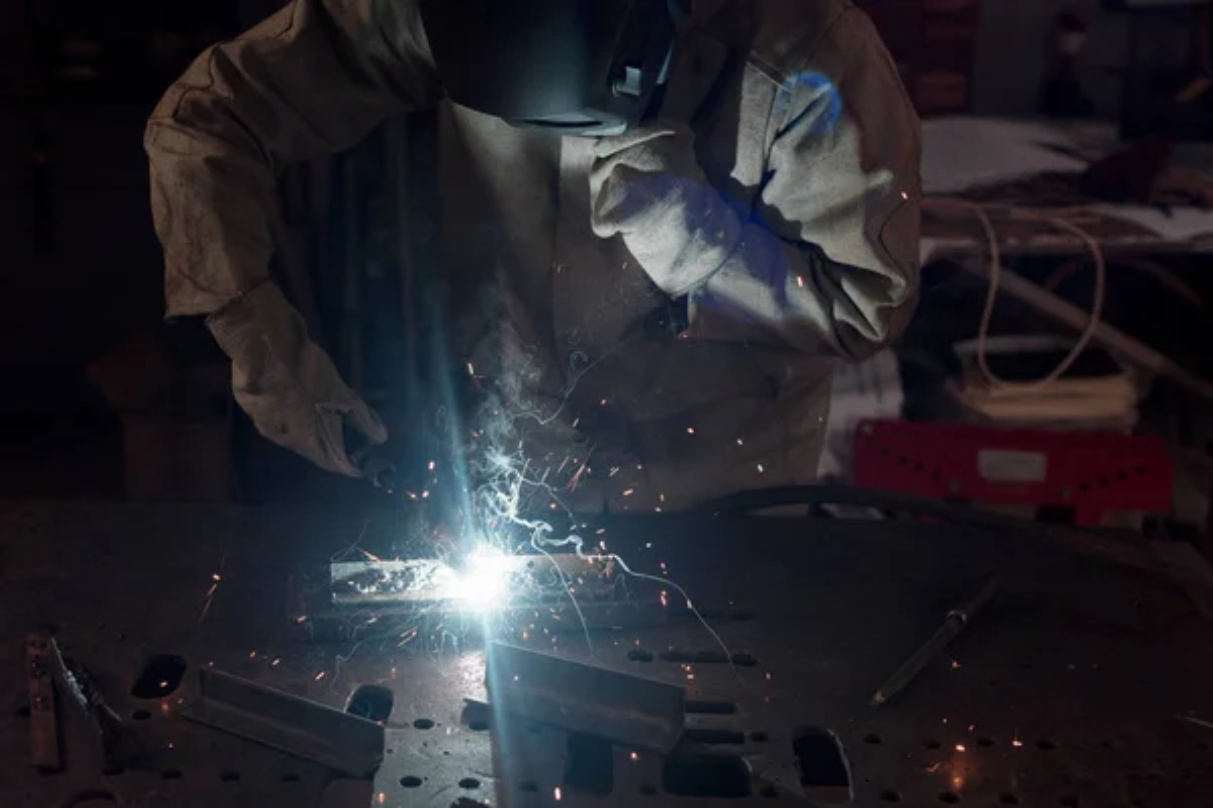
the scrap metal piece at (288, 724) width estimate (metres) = 0.050
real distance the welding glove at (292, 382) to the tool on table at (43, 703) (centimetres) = 49.7
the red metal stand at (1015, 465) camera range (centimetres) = 329.4
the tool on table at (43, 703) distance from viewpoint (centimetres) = 192.0
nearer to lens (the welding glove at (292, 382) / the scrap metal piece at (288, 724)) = scrap metal piece
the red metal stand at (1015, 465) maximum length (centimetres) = 50.3
